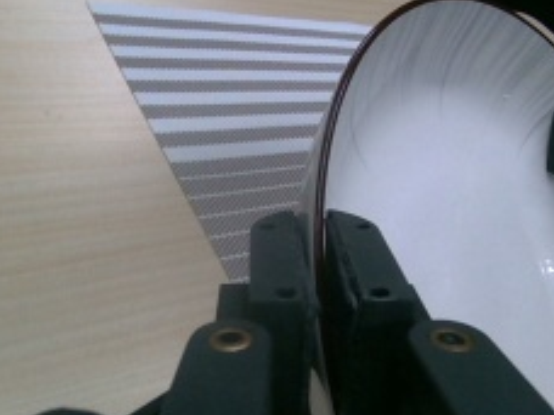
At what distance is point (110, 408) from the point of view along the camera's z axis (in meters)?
0.182

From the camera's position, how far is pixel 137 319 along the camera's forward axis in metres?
0.209

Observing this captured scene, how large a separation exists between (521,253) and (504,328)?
0.030 m

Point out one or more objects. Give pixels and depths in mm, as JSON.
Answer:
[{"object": "plate", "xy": [487, 224], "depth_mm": 197}]

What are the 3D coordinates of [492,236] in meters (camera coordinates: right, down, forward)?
(0.079, 0.011, 0.197)

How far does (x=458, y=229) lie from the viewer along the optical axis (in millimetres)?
191

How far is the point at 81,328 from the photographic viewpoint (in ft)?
0.647

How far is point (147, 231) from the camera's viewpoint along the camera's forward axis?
0.240 metres

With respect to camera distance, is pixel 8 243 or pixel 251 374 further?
pixel 8 243

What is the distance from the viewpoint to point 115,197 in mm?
245

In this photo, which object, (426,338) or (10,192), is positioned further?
(10,192)

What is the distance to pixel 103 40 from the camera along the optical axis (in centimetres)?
32.3

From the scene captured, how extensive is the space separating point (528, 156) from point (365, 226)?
0.128 m

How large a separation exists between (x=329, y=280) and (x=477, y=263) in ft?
0.403

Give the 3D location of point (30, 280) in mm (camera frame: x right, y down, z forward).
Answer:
(-97, 29, 202)

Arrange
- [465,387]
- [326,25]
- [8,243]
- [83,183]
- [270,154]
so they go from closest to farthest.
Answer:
[465,387]
[8,243]
[83,183]
[270,154]
[326,25]

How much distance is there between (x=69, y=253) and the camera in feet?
0.710

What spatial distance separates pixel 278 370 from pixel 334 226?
0.032 m
